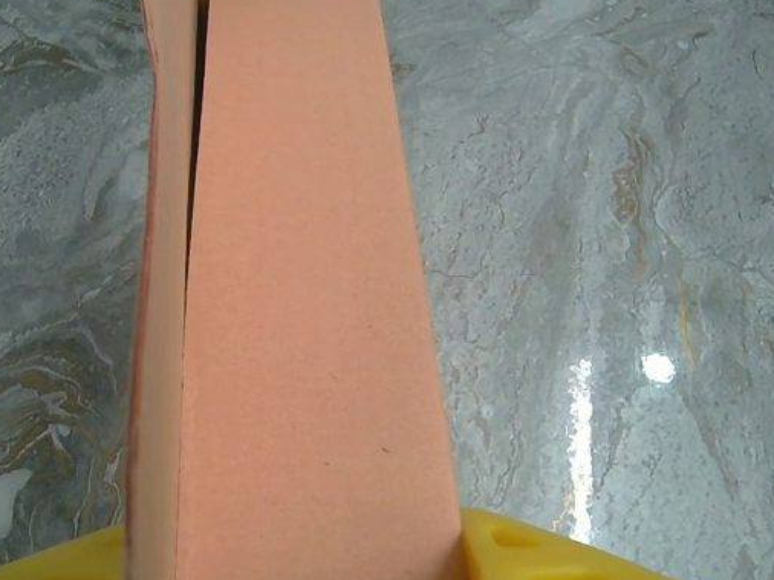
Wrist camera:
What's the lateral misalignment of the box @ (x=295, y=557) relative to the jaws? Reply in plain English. Approximately 0.3 cm left.
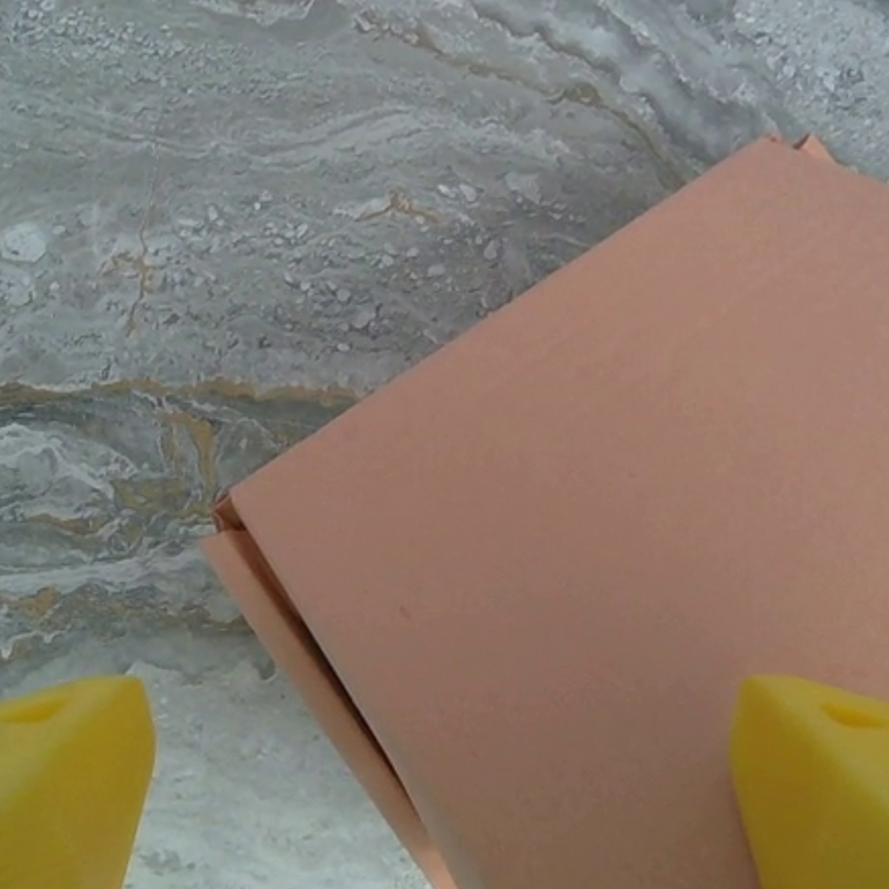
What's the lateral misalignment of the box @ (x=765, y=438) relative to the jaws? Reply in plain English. Approximately 5.3 cm right.
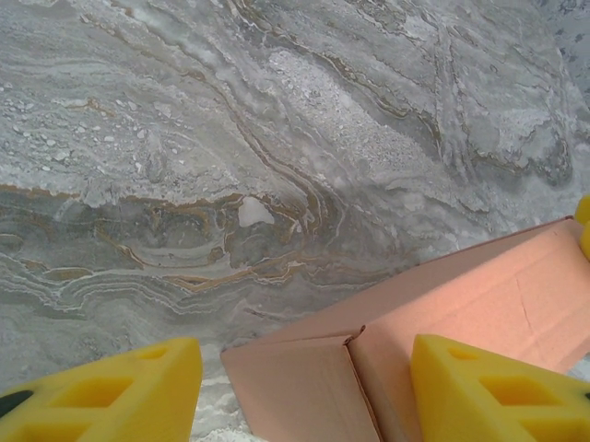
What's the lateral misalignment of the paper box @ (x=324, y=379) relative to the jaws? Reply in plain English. Approximately 0.6 cm right.
